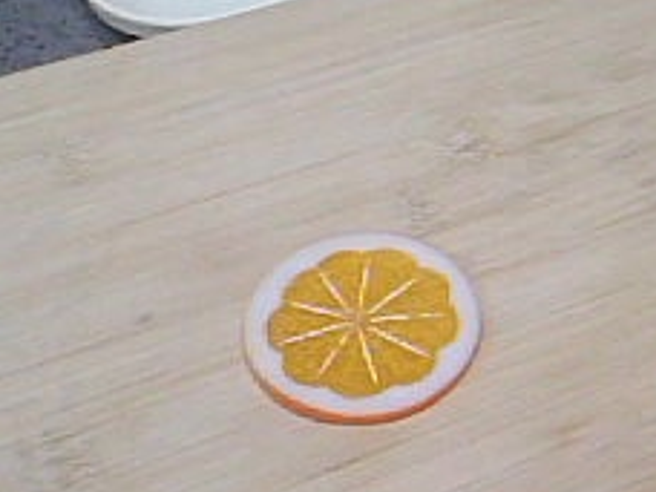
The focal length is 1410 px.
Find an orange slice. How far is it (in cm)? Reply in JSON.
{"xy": [361, 332], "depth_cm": 34.1}
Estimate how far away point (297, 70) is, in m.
0.413
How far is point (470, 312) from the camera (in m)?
0.347
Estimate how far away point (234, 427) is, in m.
0.325
